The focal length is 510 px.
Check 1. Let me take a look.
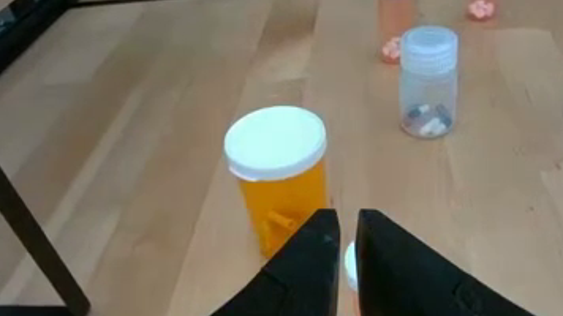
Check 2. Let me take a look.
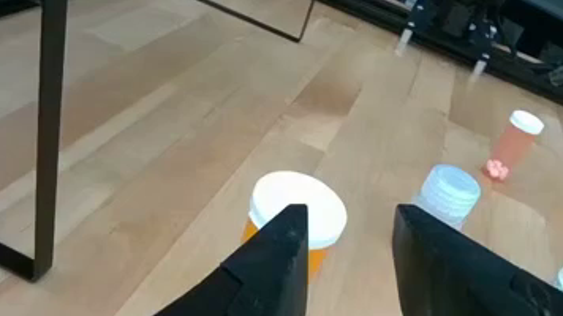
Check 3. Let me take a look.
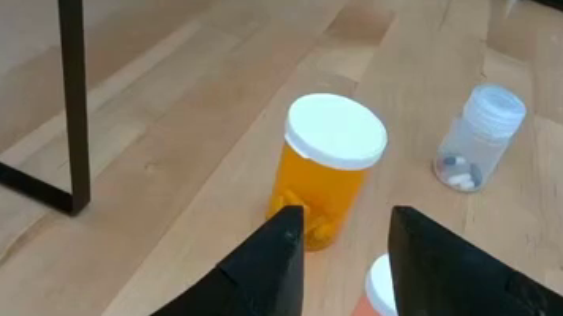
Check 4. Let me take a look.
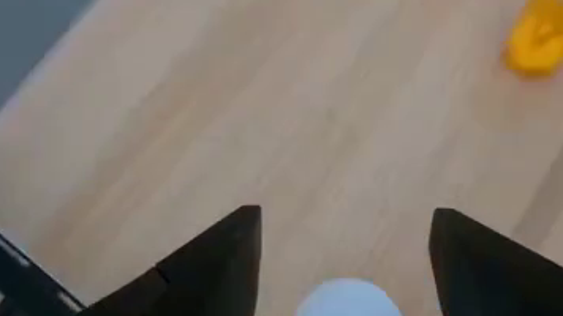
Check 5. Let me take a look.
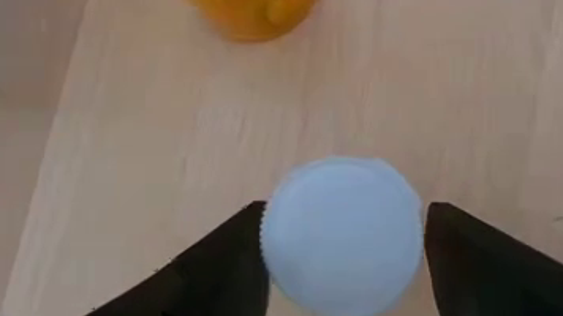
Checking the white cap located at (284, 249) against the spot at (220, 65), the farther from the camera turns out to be the spot at (220, 65).
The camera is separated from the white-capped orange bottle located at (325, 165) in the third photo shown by twenty-two centimetres.
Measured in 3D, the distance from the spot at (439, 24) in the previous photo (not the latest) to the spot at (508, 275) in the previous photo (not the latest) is fifteen centimetres.
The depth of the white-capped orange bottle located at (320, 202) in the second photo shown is twenty-four centimetres.
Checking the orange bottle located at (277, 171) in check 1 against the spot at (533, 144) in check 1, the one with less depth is the orange bottle located at (277, 171) in check 1.
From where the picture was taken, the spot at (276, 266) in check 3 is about eight centimetres away.
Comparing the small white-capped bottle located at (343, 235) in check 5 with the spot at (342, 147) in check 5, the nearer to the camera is the small white-capped bottle located at (343, 235) in check 5.
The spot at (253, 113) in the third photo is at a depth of thirty-four centimetres.
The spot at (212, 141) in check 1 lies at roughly thirty-five centimetres from the camera.
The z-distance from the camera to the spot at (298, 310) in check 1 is six centimetres.
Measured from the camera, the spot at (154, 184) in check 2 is thirty-two centimetres away.
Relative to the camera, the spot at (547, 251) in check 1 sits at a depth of twenty-four centimetres.
